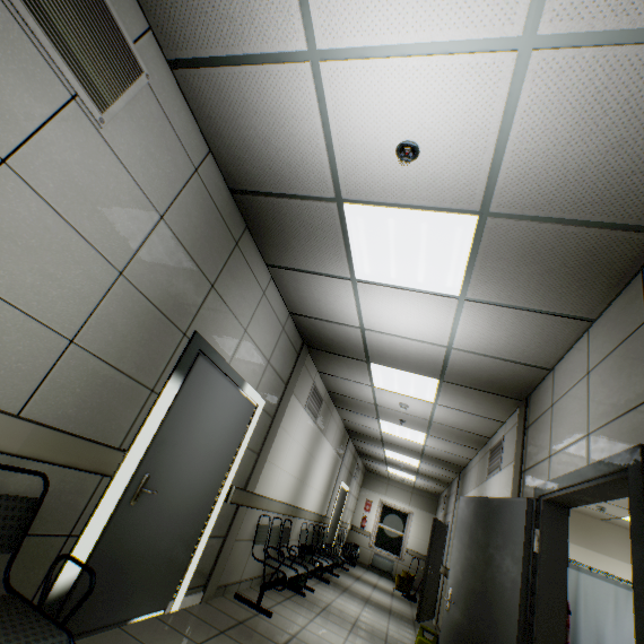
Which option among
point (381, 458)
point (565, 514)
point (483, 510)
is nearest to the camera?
point (565, 514)

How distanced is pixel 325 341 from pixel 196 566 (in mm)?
2952

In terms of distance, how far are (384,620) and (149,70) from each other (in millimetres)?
8823

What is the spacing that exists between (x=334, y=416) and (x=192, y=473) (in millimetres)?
5290

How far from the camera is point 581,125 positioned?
1764 mm

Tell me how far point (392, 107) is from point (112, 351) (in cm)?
223

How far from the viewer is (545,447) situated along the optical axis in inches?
140

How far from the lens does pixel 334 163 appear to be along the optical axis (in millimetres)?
2428

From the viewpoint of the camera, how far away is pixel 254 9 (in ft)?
5.73

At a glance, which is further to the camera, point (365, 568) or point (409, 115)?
point (365, 568)

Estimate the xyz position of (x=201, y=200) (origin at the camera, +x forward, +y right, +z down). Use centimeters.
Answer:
(273, -94, -95)

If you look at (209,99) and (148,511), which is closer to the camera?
(209,99)

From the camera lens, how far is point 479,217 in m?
2.44

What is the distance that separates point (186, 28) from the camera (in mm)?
1931

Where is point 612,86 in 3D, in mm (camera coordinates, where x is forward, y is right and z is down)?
(1590, 1269, -1033)

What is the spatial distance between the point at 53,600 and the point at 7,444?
48.0 inches

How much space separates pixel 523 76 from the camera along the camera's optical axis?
1.67 meters

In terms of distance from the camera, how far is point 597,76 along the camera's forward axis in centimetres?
158

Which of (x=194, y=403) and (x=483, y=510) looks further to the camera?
(x=483, y=510)

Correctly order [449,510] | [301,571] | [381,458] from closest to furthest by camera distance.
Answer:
[301,571], [449,510], [381,458]

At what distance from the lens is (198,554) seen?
380 centimetres

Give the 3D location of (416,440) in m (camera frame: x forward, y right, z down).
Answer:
(8.23, 2.07, 2.60)

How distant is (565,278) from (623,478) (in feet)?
4.26
